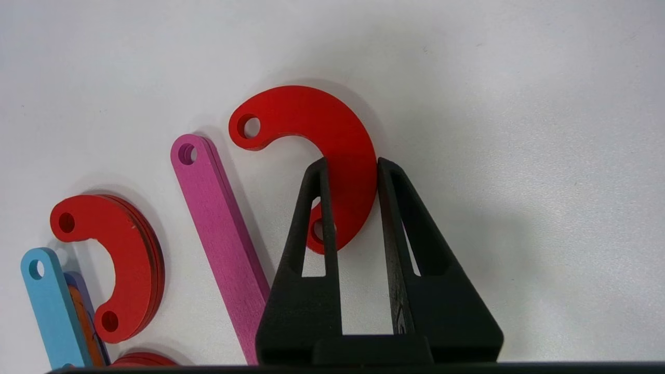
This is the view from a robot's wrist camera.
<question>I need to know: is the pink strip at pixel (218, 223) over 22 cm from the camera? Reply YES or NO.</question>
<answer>NO.</answer>
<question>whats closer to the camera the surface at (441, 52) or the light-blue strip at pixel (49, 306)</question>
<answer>The surface at (441, 52).</answer>
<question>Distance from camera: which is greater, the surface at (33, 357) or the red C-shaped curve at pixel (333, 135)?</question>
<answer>The surface at (33, 357).</answer>
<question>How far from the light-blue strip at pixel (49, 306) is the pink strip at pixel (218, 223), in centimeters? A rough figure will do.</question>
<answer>Approx. 9 cm.</answer>
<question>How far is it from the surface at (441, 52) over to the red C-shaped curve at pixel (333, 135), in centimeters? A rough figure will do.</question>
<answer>Approx. 5 cm.</answer>
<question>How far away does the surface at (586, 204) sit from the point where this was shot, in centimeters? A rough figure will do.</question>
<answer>Approx. 10 cm.</answer>
